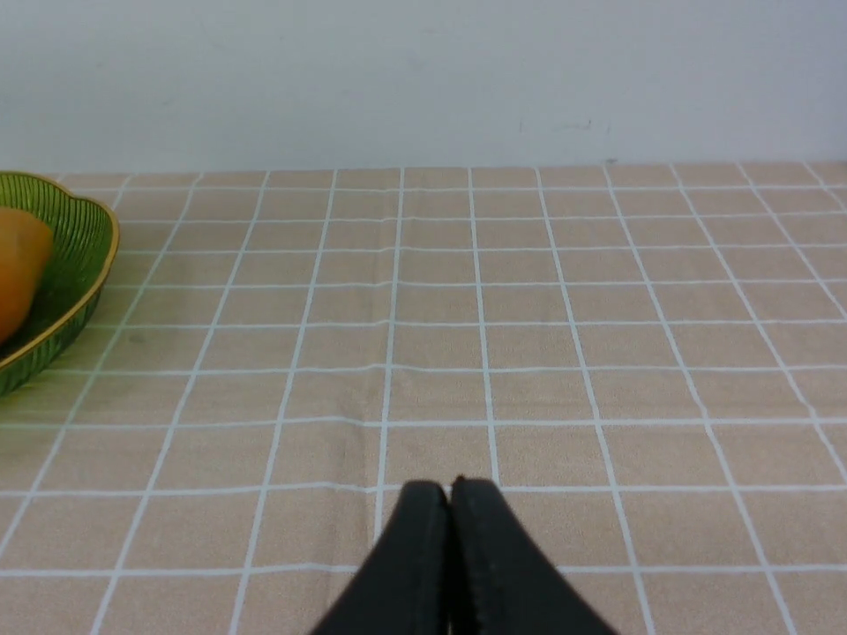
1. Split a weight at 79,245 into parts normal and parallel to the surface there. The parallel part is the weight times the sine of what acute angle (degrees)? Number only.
41
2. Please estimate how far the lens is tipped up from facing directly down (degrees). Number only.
54
